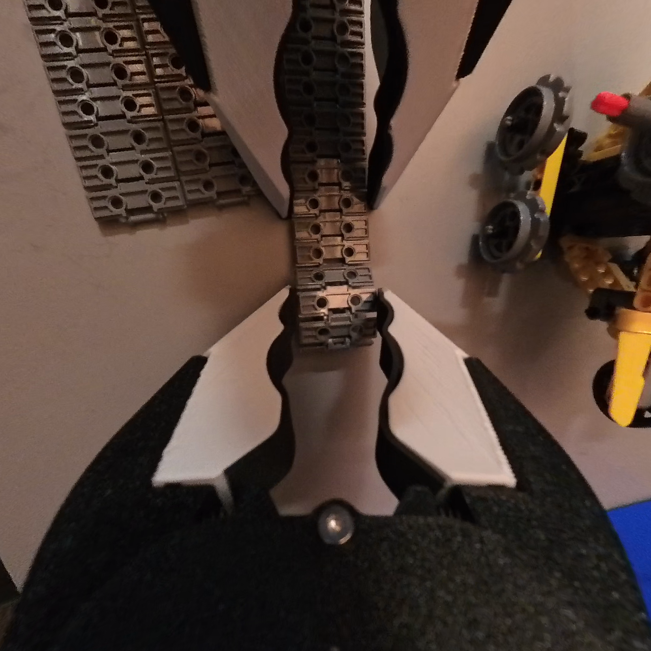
- Between pixel x=287, y=173 and pixel x=649, y=446, which is at greater depth?
= pixel x=649, y=446
- What's the distance from my viewpoint to pixel x=618, y=184 (millimeters)? Digits only.
= 125
- Depth check: which is nearer the camera, pixel x=493, y=257 or pixel x=155, y=466?
= pixel x=155, y=466
- Estimate how far from the lens pixel x=202, y=421 is. (in millimeters) Digits only.
= 76
- I'd like the distance from the camera to pixel x=622, y=103. (in millimeters) Digits only.
= 80
- Estimate, in the real 3D scene, the distance from pixel x=155, y=466 to pixel x=618, y=184. (in millimeters) Digits only.
= 188
